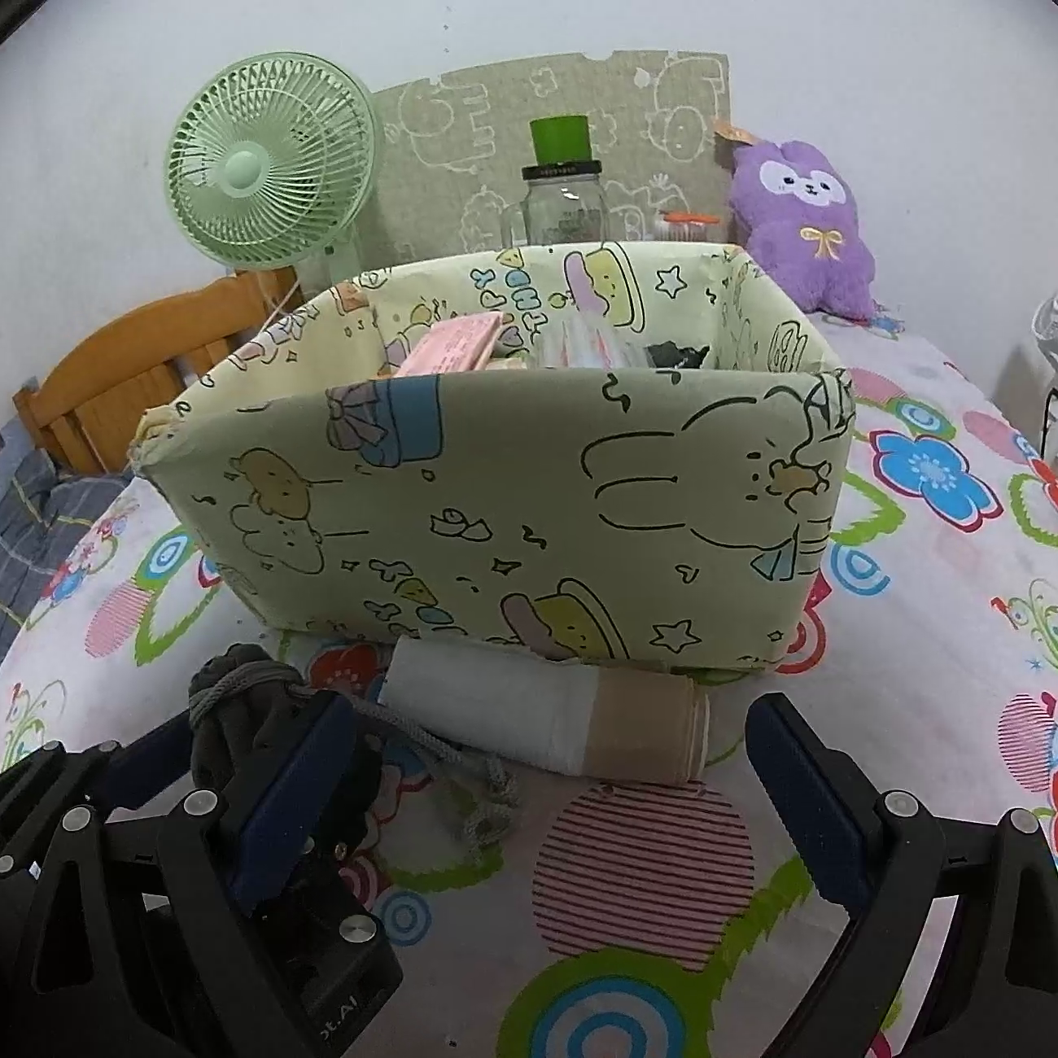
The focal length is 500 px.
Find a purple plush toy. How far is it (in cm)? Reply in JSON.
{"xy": [802, 225], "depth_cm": 33.9}
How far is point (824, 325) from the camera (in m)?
0.357
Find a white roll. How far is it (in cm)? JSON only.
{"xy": [546, 717], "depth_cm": 13.4}
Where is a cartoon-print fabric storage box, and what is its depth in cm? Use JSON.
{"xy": [522, 522], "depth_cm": 11.3}
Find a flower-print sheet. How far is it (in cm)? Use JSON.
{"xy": [961, 587], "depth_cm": 15.3}
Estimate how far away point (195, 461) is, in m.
0.109
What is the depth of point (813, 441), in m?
0.084
